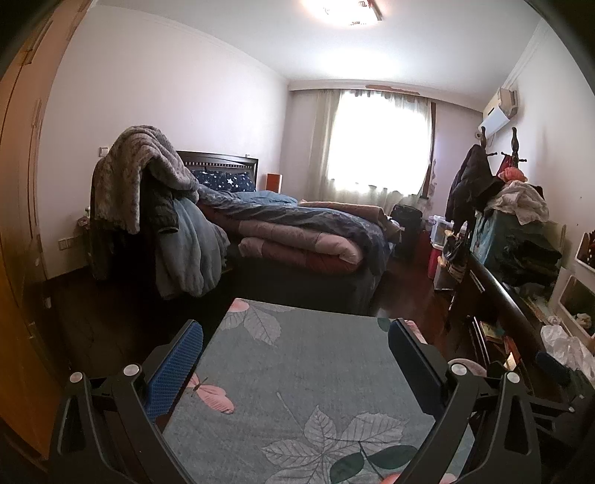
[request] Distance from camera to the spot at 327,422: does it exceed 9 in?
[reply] yes
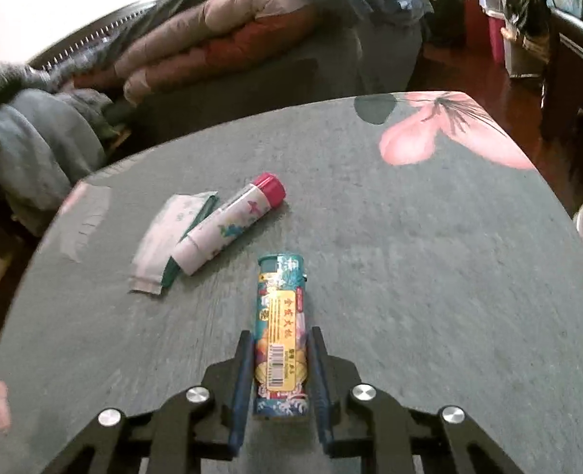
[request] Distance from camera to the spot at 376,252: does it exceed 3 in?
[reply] yes
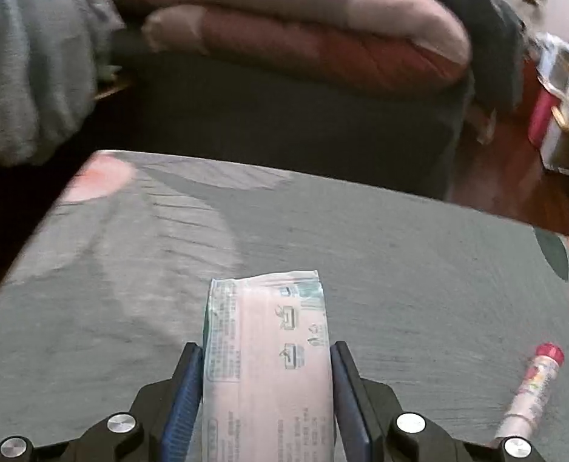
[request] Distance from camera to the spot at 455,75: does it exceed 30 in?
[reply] no
